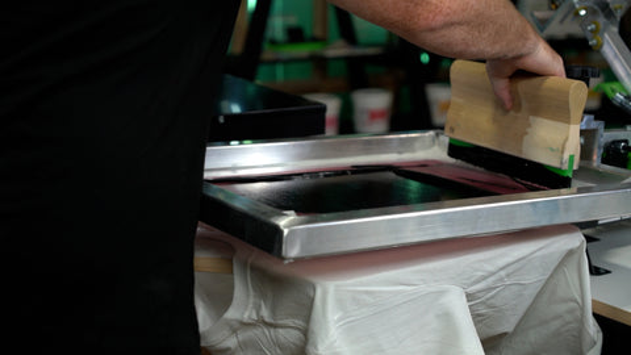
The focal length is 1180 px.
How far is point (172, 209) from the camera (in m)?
1.749
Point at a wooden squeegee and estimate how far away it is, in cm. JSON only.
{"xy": [521, 124], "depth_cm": 215.6}
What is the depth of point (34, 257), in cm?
168.7
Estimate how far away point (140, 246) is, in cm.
173.3
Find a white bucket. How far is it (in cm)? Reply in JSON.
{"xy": [371, 109], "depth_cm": 399.3}
